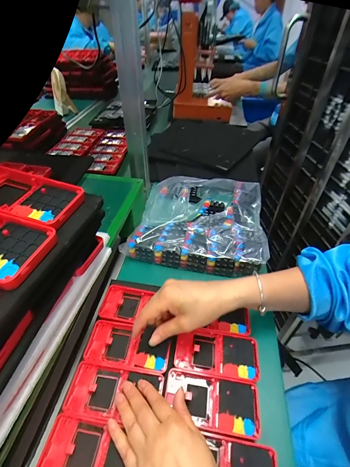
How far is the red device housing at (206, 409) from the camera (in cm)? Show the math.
Endpoints: (164, 395), (259, 413)
Physical size ~ 12.8 cm
Apparent size = sqrt((259 - 164)**2 + (413 - 395)**2) = 97 px
Focal length ~ 240 px
Distance from the camera = focal length * physical size / apparent size = 240 * 12.8 / 97 = 31.7 cm
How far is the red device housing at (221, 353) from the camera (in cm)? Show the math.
Endpoints: (175, 347), (258, 361)
Physical size ~ 12.5 cm
Apparent size = sqrt((258 - 175)**2 + (361 - 347)**2) = 84 px
Distance from the camera = focal length * physical size / apparent size = 240 * 12.5 / 84 = 35.7 cm
